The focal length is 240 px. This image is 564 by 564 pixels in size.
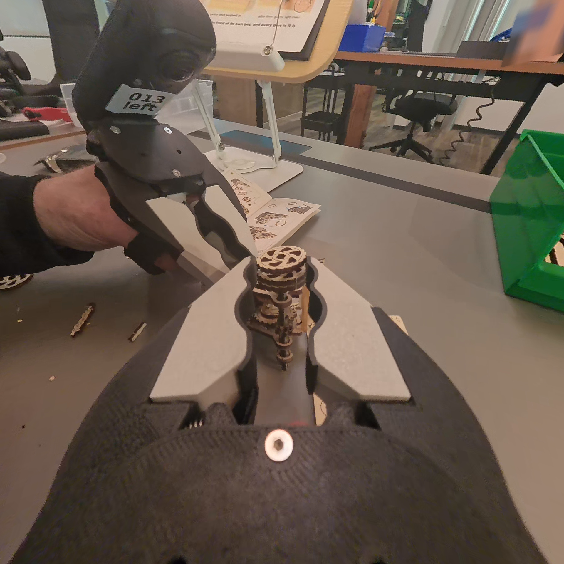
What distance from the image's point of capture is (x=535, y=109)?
9.680ft

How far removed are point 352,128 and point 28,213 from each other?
114.49 inches

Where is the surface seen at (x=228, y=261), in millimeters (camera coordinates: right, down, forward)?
(-48, -18, 210)

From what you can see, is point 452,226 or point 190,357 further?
point 452,226

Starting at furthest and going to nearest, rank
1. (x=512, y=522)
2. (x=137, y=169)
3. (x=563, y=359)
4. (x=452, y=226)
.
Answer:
1. (x=452, y=226)
2. (x=563, y=359)
3. (x=137, y=169)
4. (x=512, y=522)

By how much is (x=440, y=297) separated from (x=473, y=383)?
0.300 feet

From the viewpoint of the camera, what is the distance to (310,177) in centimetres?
46.5

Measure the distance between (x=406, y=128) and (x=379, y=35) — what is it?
2448 mm

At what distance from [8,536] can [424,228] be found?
0.466 meters

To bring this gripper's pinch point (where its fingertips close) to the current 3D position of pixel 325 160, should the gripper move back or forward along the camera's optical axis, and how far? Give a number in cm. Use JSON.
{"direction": "forward", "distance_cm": 38.3}

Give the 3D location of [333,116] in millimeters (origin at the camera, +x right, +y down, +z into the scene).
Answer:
(428, -1373, 1963)

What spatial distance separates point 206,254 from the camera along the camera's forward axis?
0.548 feet

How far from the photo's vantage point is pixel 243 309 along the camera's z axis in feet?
0.327

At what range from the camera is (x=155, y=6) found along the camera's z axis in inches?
4.14

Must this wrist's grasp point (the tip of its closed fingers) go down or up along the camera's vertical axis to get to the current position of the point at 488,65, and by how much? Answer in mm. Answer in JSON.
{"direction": "up", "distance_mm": 985}

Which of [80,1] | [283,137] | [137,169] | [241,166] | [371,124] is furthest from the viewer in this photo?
[371,124]

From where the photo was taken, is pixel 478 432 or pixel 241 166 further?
pixel 241 166

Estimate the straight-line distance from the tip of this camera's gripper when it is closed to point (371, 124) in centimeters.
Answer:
432.5

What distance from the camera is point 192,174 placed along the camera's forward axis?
7.28 inches

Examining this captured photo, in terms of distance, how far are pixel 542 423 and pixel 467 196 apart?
388 millimetres

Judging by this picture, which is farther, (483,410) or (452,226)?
(452,226)

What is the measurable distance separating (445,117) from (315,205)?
14.688 feet

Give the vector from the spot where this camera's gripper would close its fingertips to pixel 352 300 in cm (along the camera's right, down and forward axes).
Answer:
(2.8, 2.2, -5.5)

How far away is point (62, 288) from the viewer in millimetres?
245

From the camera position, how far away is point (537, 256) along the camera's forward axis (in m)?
0.212

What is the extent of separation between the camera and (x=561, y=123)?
295.2cm

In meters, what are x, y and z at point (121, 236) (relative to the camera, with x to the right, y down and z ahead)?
(-0.117, -0.034, 0.173)
